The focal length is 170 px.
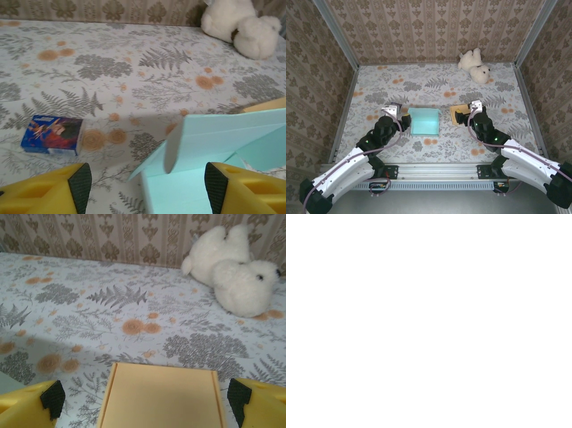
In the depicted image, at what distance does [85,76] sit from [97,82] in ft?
0.102

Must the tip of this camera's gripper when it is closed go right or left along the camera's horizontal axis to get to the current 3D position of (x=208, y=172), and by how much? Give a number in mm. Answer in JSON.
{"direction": "right", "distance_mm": 31}

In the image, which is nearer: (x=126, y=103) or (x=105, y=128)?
(x=105, y=128)

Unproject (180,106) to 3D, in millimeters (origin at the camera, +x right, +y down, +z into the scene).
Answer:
(73, -1, 358)

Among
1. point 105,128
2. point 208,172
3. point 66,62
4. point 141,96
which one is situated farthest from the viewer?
point 66,62

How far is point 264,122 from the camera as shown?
152 millimetres

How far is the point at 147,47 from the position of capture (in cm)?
47.3

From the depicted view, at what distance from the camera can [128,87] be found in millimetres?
367

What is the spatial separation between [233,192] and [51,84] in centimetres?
35.5

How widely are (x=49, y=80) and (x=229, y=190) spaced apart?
1.193ft

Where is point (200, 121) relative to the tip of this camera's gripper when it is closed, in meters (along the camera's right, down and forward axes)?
(0.036, -0.025, 0.023)

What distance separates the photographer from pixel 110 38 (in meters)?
0.471

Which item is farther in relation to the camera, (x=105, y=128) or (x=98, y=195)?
(x=105, y=128)

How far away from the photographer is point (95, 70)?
15.06 inches

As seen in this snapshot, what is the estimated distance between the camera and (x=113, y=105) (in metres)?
0.332

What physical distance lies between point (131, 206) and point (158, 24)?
22.14 inches

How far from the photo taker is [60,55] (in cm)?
39.6

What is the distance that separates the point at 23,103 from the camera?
0.301 m

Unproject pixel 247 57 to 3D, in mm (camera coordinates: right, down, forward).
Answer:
(320, -155, 534)

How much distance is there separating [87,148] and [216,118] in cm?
21.3

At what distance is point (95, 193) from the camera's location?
0.768 ft

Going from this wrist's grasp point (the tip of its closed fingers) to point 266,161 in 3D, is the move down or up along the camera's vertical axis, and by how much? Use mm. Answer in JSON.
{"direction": "down", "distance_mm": 33}

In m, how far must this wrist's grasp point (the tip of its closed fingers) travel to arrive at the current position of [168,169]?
0.034

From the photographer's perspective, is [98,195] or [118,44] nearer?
[98,195]

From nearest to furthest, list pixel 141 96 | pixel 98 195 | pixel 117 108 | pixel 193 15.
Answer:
1. pixel 98 195
2. pixel 117 108
3. pixel 141 96
4. pixel 193 15

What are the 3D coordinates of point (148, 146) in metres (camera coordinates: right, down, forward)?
(0.006, 0.065, 0.291)

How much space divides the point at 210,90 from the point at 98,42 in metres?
0.306
